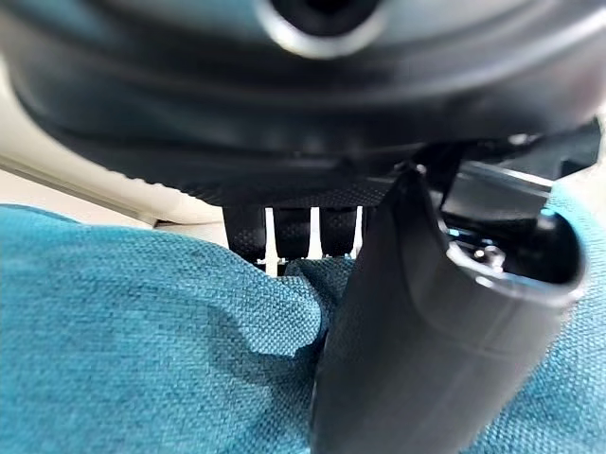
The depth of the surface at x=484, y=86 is 5.3 centimetres.
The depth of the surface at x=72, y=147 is 6.1 centimetres.
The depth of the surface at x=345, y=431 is 8.9 centimetres.
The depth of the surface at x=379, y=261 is 7.6 centimetres.
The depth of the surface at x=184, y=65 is 4.8 centimetres.
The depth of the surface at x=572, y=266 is 6.1 centimetres.
